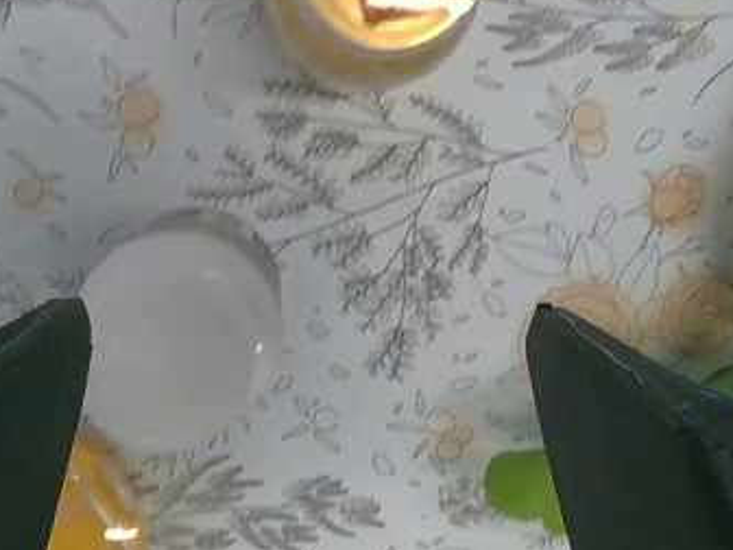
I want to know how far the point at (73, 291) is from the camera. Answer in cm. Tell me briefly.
Depth: 26.2 centimeters.
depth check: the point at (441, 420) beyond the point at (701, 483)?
Yes
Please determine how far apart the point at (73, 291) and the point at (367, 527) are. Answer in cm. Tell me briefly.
Around 12.1 centimeters, point to point.
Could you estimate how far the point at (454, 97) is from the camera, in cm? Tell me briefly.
It's 26.3 centimeters away.
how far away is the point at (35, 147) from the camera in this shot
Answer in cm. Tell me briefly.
25.4 centimeters, roughly.
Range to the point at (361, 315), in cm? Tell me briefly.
Somewhere near 27.2 centimeters.
